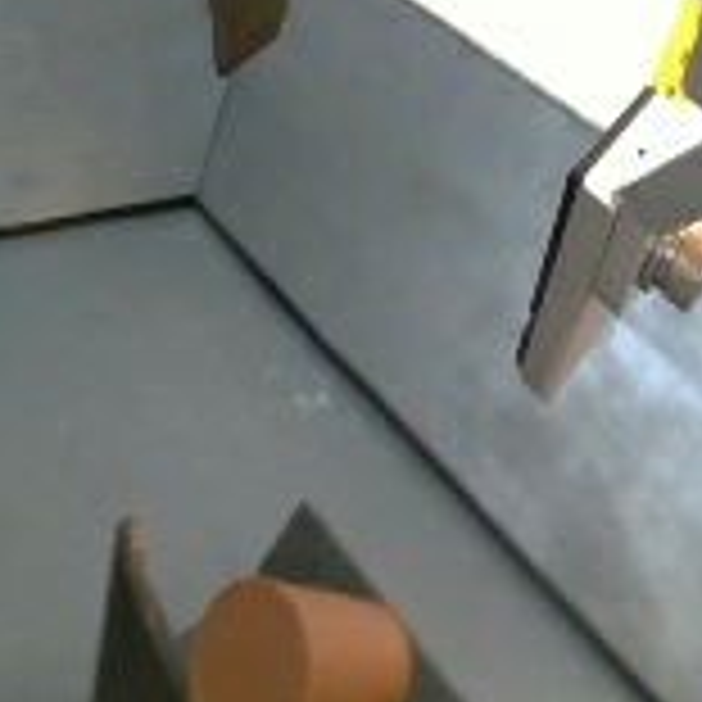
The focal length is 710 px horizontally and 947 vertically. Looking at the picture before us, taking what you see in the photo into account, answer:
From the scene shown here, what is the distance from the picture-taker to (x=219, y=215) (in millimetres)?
534

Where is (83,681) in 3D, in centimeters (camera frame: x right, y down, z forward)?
(-10.4, 9.7, 27.7)

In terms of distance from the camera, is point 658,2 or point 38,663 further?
point 658,2

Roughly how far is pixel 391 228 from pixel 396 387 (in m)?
0.09

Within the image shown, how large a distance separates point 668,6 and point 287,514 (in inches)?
15.79

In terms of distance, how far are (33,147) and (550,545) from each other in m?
0.37

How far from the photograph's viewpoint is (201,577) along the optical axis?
327 mm

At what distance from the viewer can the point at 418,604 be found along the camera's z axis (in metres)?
0.36

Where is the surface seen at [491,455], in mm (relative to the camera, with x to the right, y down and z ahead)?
(82, 46, 420)

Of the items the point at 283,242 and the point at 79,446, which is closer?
the point at 79,446

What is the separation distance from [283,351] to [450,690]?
0.733 feet

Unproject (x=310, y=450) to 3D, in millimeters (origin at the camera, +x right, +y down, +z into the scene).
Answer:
(-24, 43, 410)

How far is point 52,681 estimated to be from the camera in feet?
0.89

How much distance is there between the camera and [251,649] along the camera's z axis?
20.7cm

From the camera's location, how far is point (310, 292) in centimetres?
48.8

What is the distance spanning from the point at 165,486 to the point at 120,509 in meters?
0.03

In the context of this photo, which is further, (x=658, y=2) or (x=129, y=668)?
(x=658, y=2)

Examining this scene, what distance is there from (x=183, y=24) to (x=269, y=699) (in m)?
0.44

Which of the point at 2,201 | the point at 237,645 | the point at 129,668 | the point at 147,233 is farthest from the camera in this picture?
the point at 147,233

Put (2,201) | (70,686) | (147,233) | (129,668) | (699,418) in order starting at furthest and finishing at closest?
1. (147,233)
2. (2,201)
3. (699,418)
4. (70,686)
5. (129,668)

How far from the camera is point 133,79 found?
508 mm

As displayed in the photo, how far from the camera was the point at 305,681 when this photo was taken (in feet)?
0.65

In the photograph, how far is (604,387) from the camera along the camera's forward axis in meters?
0.42
